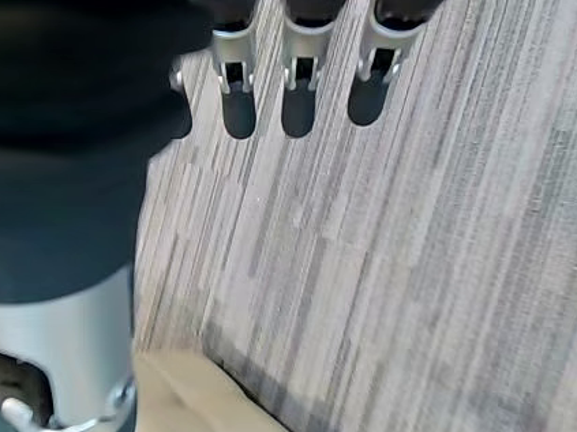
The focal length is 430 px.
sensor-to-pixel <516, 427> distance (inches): 24
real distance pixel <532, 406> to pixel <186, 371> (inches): 24
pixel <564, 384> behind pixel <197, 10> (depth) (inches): 21
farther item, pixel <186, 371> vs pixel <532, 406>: pixel <186, 371>
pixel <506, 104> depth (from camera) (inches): 27
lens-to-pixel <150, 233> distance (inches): 50
